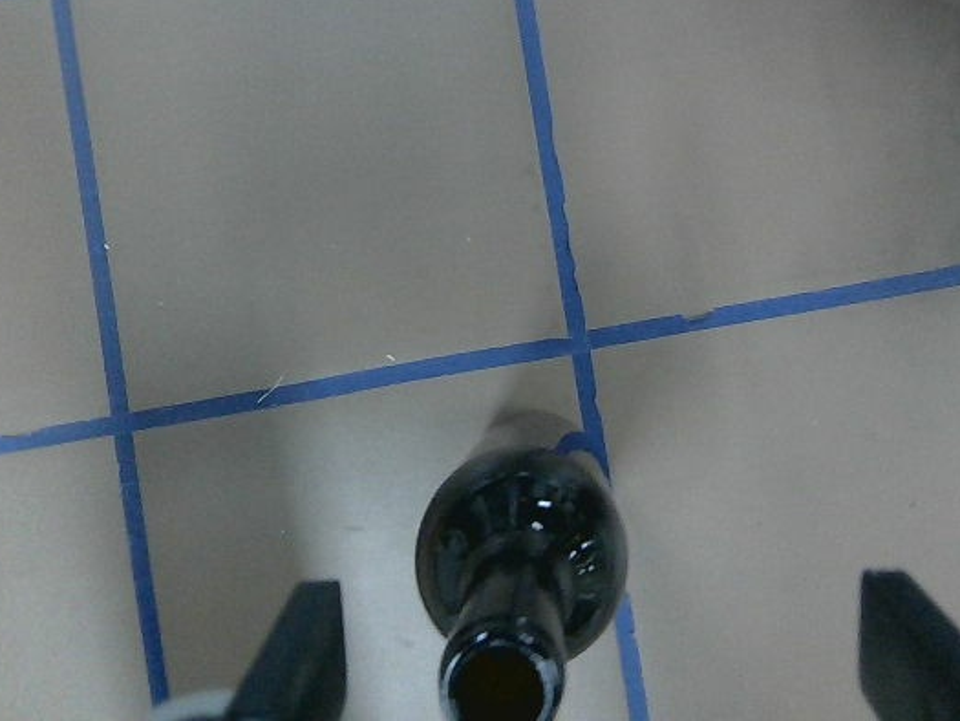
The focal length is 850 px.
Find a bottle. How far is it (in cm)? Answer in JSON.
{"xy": [522, 538], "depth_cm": 26.0}
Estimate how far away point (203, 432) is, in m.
0.438
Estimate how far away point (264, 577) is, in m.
0.434
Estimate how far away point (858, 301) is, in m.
0.432
